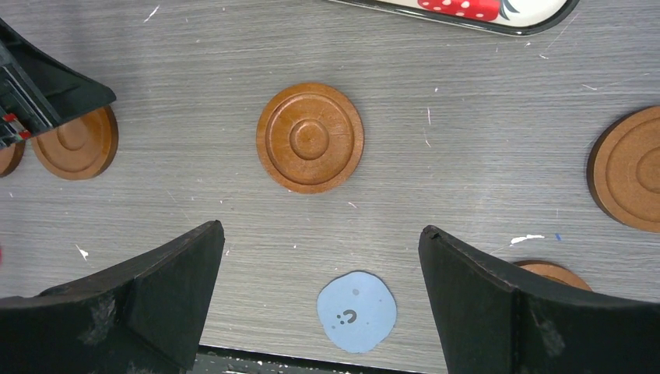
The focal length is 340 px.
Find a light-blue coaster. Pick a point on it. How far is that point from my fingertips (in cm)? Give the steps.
Where the fingertips would meet: at (319, 232), depth: about 14.9 cm
Light-blue coaster: at (356, 312), depth: about 35.5 cm
Ahead = object depth - fingertip depth = 35.5 - 14.9 = 20.6 cm
Right of the fingertips: about 3.6 cm
Down from the fingertips: about 11.0 cm
Straight-line distance = sqrt(ahead^2 + right^2 + down^2) = sqrt(20.6^2 + 3.6^2 + 11.0^2) = 23.6 cm
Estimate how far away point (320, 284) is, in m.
0.36
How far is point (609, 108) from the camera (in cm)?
29.5
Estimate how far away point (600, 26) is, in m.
0.29
